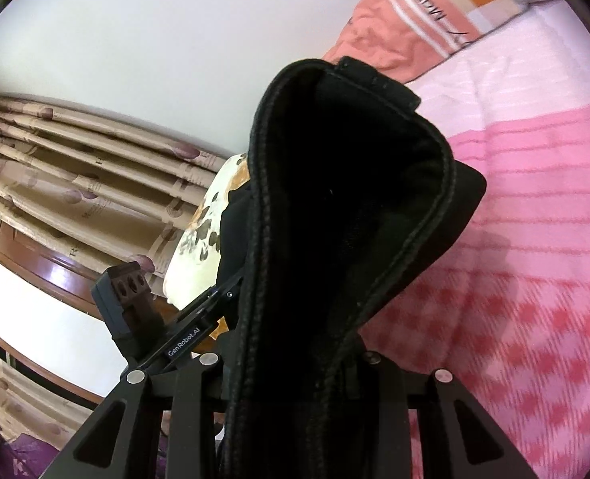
Depth reading at the spot at (452, 88) in cm?
Answer:
20.7
Which object, the spot at (170, 385) or the spot at (158, 142), has more distance to the camera?
Answer:
spot at (158, 142)
Compared with the spot at (230, 127), is the spot at (169, 352) farther from the camera?
Answer:
no
How far away from the viewer does the spot at (112, 372) sit in cm?
Answer:
92.2
If I'm looking through this camera, how far away is the spot at (137, 103) in cm?
Answer:
77.8
